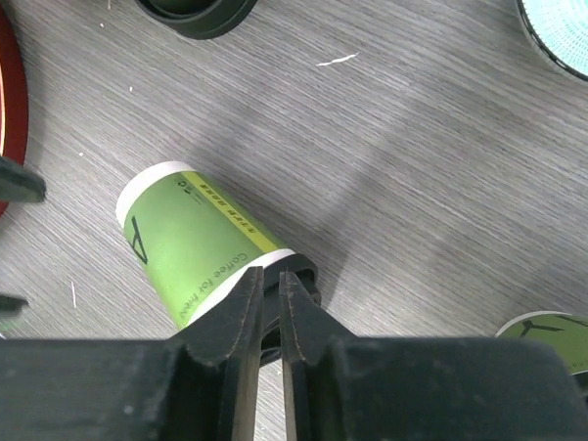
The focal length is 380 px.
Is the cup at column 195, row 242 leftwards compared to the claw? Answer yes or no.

yes

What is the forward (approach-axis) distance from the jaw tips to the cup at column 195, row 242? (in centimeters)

4.2cm

